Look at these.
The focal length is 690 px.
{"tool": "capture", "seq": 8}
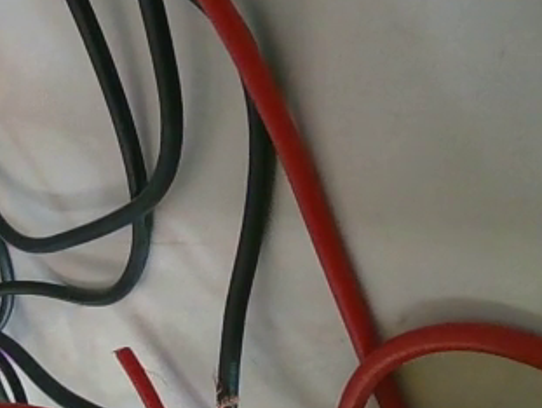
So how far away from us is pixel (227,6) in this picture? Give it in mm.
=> 81
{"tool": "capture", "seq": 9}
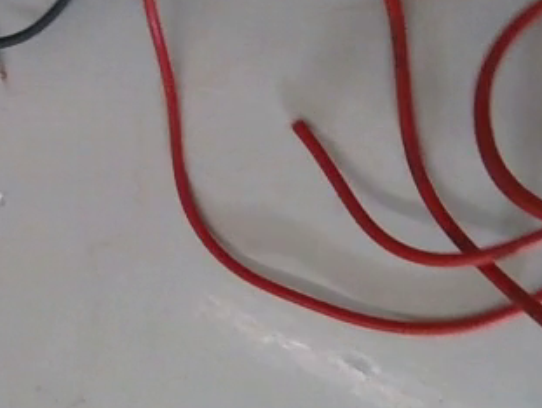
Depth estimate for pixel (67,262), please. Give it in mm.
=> 212
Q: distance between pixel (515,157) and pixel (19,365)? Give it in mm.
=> 169
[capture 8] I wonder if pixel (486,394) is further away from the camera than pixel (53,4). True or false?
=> False
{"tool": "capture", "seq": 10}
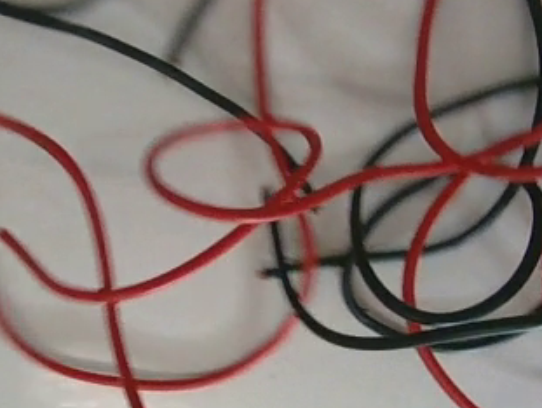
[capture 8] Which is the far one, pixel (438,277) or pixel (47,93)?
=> pixel (47,93)
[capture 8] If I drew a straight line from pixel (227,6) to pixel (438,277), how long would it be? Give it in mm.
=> 40
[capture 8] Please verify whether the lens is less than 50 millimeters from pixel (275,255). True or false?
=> False
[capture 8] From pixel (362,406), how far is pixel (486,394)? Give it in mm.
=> 17
